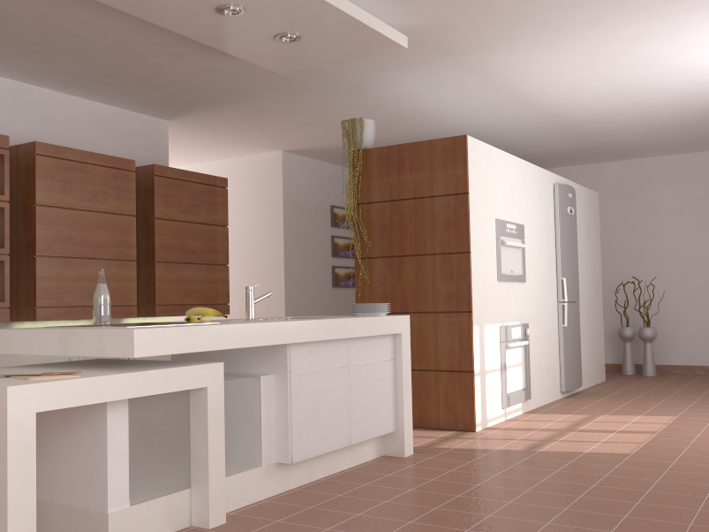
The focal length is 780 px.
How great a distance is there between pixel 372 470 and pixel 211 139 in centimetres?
442

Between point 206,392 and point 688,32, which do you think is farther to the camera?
point 688,32

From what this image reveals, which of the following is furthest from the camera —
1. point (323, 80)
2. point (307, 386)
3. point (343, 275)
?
point (343, 275)

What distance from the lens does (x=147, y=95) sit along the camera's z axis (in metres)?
5.95

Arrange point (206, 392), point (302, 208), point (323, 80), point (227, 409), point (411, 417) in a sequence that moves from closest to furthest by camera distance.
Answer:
point (206, 392), point (227, 409), point (411, 417), point (323, 80), point (302, 208)

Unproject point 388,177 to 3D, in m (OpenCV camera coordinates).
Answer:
(0.24, -0.64, 5.64)

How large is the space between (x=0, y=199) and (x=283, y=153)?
378 cm

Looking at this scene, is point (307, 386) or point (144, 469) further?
point (307, 386)

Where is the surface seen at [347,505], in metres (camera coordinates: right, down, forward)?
(-0.03, 1.04, 3.38)

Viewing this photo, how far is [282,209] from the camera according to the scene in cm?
822

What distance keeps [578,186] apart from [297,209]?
289 cm

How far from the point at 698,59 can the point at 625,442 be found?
2679mm

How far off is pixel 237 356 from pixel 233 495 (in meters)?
0.68

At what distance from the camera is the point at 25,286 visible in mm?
5151

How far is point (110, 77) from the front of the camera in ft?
17.9

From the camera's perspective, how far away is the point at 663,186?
918cm

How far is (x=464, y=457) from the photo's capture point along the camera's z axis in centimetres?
441

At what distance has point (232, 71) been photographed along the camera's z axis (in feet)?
17.7

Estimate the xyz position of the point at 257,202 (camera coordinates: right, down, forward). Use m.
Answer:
(-1.05, -0.68, 8.38)

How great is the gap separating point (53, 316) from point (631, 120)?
5314 millimetres

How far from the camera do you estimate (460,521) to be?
3.12 metres

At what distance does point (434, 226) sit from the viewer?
544 centimetres

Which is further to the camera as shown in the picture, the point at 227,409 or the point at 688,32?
the point at 688,32
